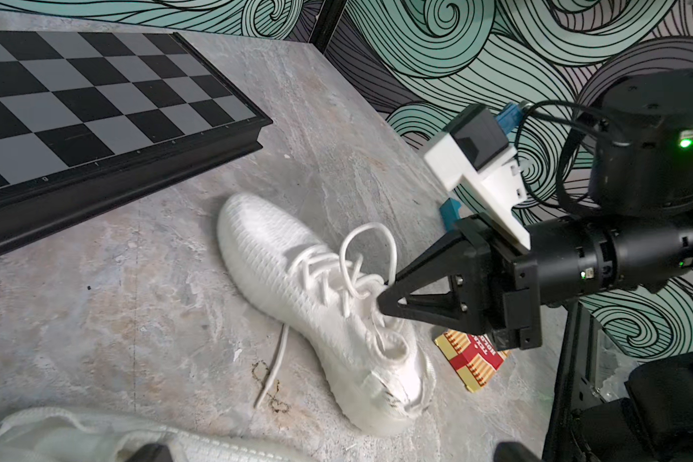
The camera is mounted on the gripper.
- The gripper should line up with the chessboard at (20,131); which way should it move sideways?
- Left
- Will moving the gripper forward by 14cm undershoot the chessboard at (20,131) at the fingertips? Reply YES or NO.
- YES
